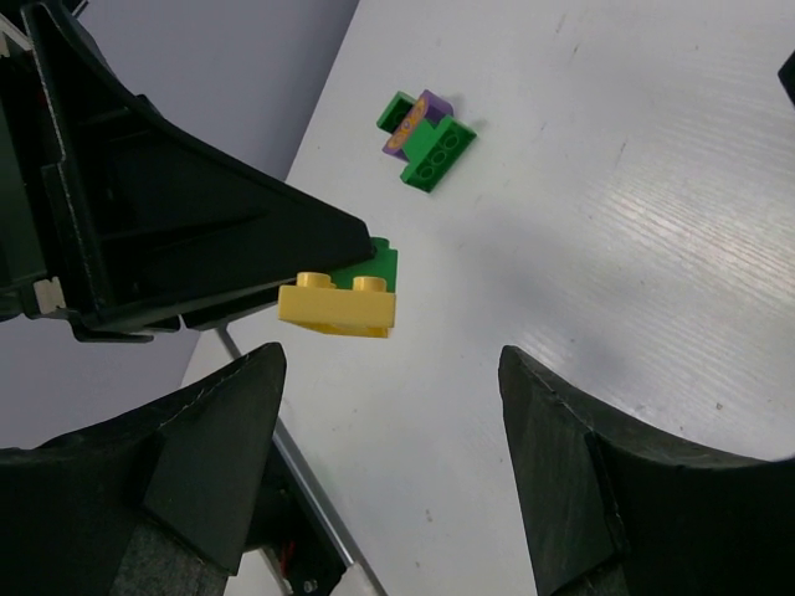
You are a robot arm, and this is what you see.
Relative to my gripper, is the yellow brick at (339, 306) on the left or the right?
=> left
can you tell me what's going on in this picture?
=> a black gripper is holding yellow and green toy bricks over a pale tabletop, with some purple and green bricks lying further back and two dark fingers in the foreground.
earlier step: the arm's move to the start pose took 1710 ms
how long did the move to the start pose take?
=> it took 1710 ms.
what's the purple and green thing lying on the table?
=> a few toy building bricks stuck together
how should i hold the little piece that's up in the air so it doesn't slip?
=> grip it gently but firmly by its sides
